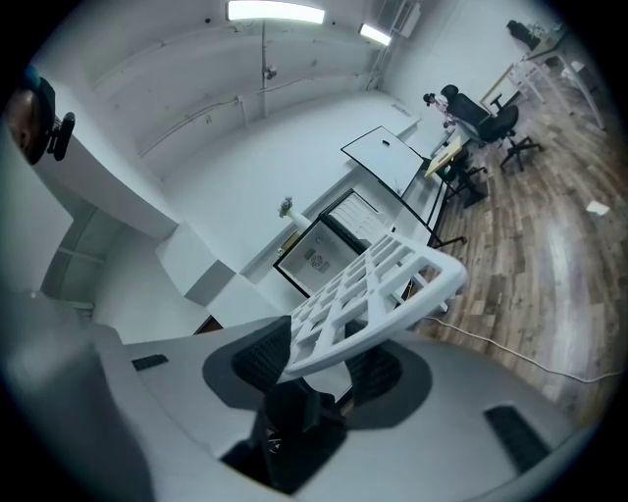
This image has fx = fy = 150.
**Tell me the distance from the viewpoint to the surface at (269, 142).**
Looks like 156.9 cm.

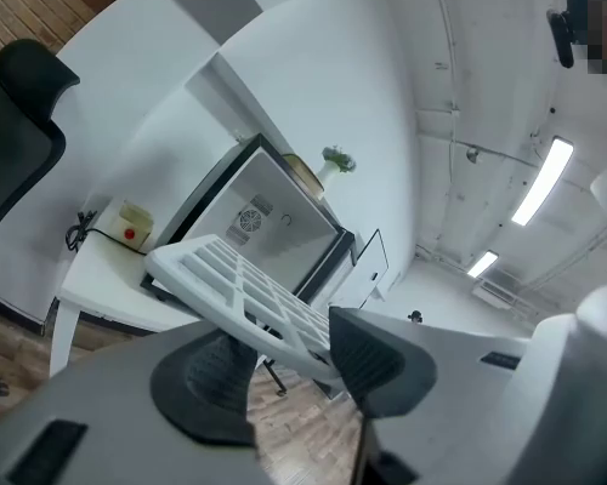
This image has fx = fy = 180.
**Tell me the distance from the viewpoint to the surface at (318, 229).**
Looks like 64.5 cm.

